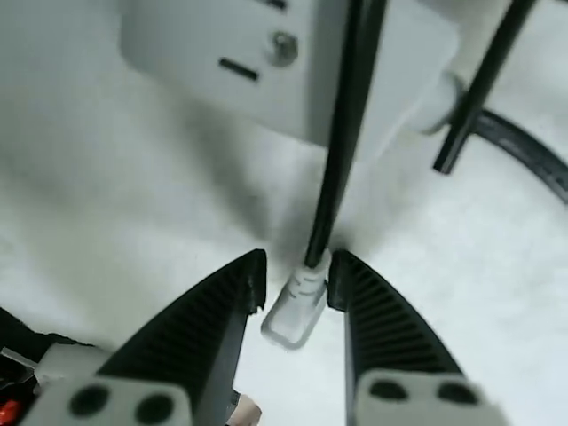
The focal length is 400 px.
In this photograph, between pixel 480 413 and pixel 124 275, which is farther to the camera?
pixel 124 275

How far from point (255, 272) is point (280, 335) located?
2.6 centimetres

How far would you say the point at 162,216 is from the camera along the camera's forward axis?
0.132 metres

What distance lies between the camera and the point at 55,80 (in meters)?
0.107

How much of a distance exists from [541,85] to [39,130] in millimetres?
129

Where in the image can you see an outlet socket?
(266, 61)

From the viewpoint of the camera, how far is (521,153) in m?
0.086

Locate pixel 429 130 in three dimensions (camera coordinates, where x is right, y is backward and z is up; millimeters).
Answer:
(30, -80, 15)

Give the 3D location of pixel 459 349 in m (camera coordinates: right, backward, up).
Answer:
(0.065, -0.146, -0.051)

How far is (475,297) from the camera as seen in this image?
12.7 cm

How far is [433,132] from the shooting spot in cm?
8.2

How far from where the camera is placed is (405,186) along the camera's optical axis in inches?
4.15

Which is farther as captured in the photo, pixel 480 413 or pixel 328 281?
pixel 328 281

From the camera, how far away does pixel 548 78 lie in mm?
81

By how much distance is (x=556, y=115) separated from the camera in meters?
0.085

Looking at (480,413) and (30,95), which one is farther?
(30,95)

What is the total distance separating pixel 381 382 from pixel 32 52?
11.3 cm
